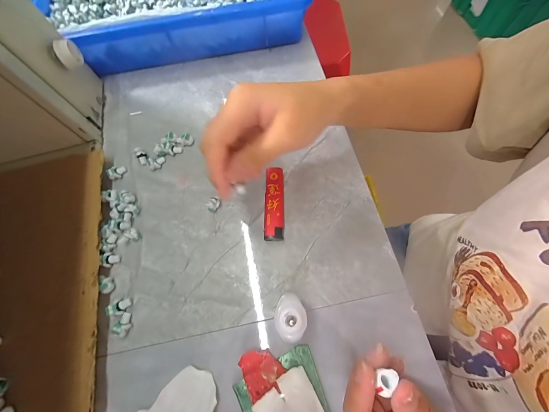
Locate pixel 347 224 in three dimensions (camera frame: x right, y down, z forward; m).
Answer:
(0.073, 0.018, 0.244)

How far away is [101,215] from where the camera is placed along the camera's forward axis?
253 mm

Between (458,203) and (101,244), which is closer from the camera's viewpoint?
(101,244)

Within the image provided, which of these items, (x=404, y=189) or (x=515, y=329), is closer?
(x=515, y=329)

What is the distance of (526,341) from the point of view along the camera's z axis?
0.195m

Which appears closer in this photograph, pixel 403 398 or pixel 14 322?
pixel 403 398

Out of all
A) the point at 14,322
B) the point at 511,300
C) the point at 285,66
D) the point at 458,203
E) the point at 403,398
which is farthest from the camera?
the point at 458,203

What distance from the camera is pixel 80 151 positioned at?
0.942 feet

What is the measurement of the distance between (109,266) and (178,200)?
92 millimetres

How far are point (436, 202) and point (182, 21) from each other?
1.818 ft

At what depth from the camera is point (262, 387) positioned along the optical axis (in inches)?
7.68

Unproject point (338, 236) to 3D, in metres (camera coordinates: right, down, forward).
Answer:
(0.063, 0.030, 0.240)

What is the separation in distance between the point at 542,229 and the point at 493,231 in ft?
0.143

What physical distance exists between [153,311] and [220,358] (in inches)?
3.01

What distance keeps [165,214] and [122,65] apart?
0.784 feet

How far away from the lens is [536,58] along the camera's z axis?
0.624ft

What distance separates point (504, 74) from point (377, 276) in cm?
20.7

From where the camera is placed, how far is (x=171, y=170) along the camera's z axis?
0.925 ft

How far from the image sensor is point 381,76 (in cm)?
22.3

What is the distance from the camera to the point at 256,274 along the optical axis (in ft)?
0.761

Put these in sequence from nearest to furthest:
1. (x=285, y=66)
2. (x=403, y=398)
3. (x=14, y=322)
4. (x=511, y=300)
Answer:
(x=403, y=398) → (x=511, y=300) → (x=14, y=322) → (x=285, y=66)

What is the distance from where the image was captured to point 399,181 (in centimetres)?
53.9

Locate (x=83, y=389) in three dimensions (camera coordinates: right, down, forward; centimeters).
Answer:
(-15.3, 14.7, 19.6)
